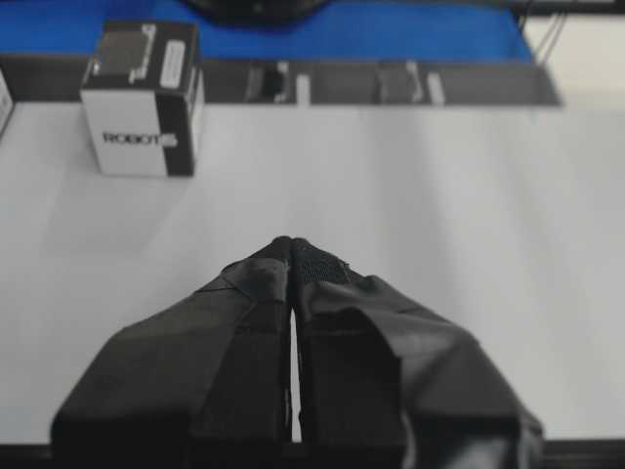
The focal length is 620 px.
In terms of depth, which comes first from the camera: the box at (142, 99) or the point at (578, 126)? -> The box at (142, 99) is nearer the lens.
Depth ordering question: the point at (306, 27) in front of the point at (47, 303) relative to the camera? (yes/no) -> No
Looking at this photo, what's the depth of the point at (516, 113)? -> About 0.367 m from the camera.
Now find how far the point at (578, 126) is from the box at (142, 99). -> They're about 0.247 m apart.
